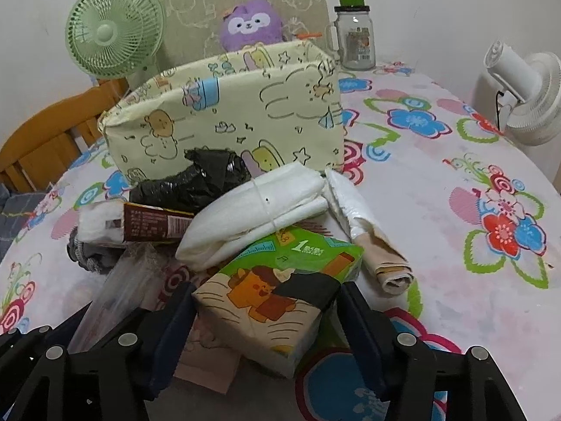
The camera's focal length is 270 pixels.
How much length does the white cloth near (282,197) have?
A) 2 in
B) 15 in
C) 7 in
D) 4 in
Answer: D)
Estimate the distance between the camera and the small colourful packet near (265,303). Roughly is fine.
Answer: 4 in.
